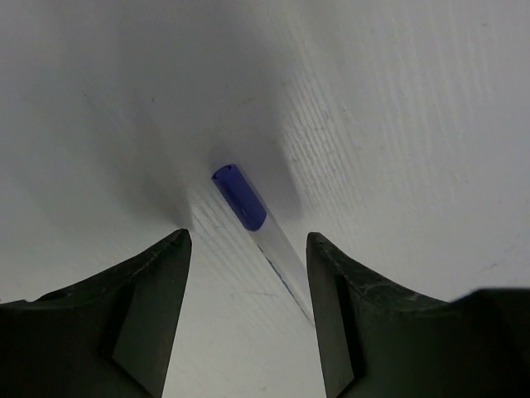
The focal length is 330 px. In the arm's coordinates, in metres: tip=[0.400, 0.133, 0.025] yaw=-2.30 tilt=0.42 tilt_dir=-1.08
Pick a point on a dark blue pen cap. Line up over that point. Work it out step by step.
Dark blue pen cap: pixel (238, 194)
Spot straight below the gripper: (245, 227)
Offset right in the picture ≈ -0.003 m
Offset up in the picture ≈ 0.021 m
Picture right, in the arm's axes = (cos(yaw), sin(yaw)) = (cos(-2.30), sin(-2.30)) = (-0.666, -0.746)
Picture up, in the arm's axes = (-sin(yaw), cos(yaw)) = (0.746, -0.666)
Move = offset right × picture right + offset up × picture up = -0.003 × (-0.666, -0.746) + 0.021 × (0.746, -0.666) = (0.018, -0.012) m
Target = tip + move = (0.400, 0.133) + (0.018, -0.012) = (0.418, 0.121) m
Distance to move = √(0.018² + (-0.012)²) = 0.022 m
Lined up before moving (within 0.02 m)? 0.022 ≥ 0.02, so no
